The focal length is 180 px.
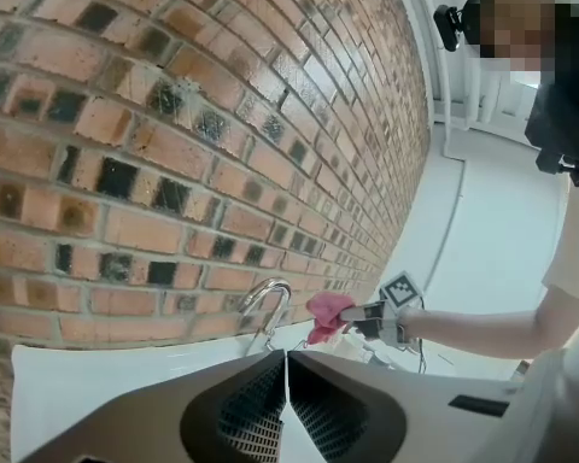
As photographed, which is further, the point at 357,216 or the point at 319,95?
the point at 357,216

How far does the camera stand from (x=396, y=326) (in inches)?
12.28

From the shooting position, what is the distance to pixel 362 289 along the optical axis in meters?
1.14

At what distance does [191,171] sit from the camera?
0.25 meters

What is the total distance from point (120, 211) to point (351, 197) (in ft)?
2.00

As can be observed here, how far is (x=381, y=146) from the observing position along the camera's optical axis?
66.7 centimetres

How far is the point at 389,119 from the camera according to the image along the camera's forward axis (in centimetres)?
65.2

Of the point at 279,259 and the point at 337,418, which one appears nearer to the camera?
the point at 337,418

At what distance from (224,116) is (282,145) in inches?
5.00

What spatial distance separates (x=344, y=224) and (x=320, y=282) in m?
0.23

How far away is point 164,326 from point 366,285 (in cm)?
119.6

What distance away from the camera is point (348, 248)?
2.394 feet

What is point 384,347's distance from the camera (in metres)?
0.85

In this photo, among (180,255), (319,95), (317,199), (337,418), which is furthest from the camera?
(317,199)

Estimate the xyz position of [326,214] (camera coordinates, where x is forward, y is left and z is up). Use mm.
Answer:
(531, -107, 52)

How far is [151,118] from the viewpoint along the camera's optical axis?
0.19 meters

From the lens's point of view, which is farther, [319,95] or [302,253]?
[302,253]

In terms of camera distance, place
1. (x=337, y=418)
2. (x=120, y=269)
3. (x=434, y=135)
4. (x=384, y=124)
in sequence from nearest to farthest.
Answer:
(x=337, y=418) < (x=120, y=269) < (x=384, y=124) < (x=434, y=135)

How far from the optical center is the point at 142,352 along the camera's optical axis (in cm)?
24.1

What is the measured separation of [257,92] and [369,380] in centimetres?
38.1

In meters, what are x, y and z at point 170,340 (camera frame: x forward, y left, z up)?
(0.289, 0.243, -0.214)

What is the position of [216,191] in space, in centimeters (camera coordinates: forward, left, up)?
(28.7, 11.8, 6.8)

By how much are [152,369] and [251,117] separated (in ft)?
1.59
